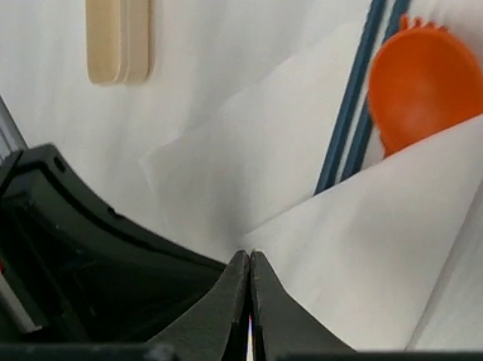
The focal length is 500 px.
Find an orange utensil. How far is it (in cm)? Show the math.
Position in the image: (426, 87)
Edge pixels: (369, 98), (471, 52)
Span in pixels = sqrt((471 - 369)^2 + (98 - 52)^2) = 112 px
Actual span: about 3.6 cm
Depth = focal length * actual span / span in pixels = 500 * 3.6 / 112 = 16.1 cm
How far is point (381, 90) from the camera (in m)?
0.164
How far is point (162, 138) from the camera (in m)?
0.300
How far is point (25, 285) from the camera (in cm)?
17.4
